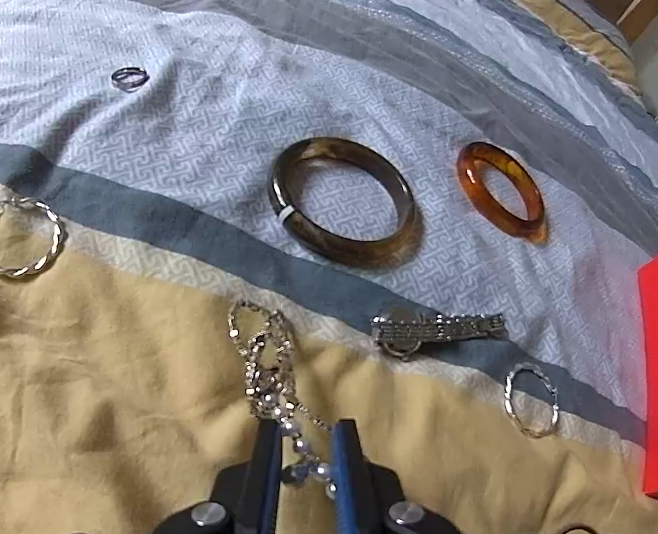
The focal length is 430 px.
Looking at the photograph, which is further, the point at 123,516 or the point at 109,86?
the point at 109,86

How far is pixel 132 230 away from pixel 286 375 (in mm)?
87

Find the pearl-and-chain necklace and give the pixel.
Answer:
[269, 362]

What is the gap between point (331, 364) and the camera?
16.4cm

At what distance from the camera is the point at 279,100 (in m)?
0.233

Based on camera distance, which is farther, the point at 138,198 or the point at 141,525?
the point at 138,198

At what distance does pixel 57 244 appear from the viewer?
0.148 metres

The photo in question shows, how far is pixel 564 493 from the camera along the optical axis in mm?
171

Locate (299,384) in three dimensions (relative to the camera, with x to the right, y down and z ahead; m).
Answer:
(-0.011, 0.044, 0.155)

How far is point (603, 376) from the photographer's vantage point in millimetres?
231

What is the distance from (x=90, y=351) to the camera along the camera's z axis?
0.131 metres

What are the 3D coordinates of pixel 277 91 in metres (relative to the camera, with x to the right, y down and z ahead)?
(-0.029, -0.104, 0.237)

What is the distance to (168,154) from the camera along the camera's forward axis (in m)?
0.188

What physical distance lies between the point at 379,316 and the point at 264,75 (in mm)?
161

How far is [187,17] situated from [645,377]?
16.94 inches

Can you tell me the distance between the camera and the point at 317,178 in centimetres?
21.4

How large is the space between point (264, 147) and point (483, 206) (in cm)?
14.1

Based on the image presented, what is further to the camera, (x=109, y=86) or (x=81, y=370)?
(x=109, y=86)
